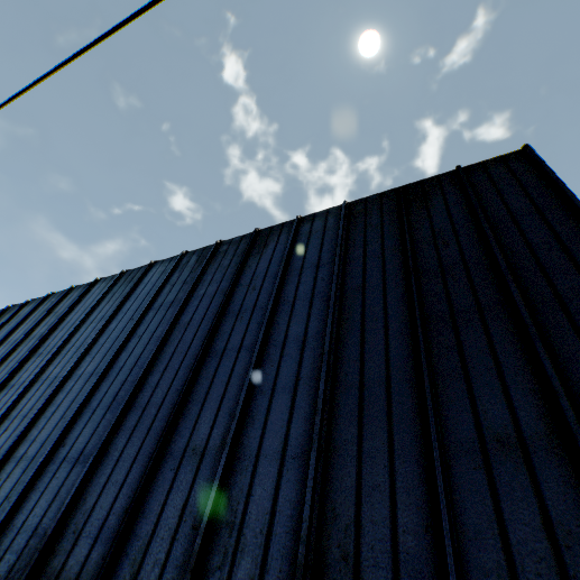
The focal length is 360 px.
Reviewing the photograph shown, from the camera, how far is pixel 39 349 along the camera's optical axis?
443 inches

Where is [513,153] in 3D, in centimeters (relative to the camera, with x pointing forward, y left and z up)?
(877, -528, 322)

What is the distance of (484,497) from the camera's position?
3.73 meters

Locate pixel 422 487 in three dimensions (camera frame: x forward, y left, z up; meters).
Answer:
(4.03, -1.50, -2.25)

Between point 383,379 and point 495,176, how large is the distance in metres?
5.86

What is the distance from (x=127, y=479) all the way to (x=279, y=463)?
9.16 ft

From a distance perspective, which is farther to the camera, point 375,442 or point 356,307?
point 356,307

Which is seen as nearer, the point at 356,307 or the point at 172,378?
the point at 356,307

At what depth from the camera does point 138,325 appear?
9.75 metres

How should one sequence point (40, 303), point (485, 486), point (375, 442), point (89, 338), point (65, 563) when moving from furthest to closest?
point (40, 303) → point (89, 338) → point (65, 563) → point (375, 442) → point (485, 486)

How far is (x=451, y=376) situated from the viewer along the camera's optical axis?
4.95m

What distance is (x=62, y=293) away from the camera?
14636 mm

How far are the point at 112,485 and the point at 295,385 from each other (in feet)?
11.4

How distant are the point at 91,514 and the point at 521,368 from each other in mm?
6721

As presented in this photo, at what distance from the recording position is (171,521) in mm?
4901

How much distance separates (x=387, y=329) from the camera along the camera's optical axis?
607 cm

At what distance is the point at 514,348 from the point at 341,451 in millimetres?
2720

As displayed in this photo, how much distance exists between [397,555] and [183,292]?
8236 mm

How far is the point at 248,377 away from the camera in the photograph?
6.33 metres

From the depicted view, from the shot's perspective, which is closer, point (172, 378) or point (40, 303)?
point (172, 378)

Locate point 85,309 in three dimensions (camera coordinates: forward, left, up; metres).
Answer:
(12.26, 7.08, -0.68)

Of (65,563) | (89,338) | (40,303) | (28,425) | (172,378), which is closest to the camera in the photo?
(65,563)

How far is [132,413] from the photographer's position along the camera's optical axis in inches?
276
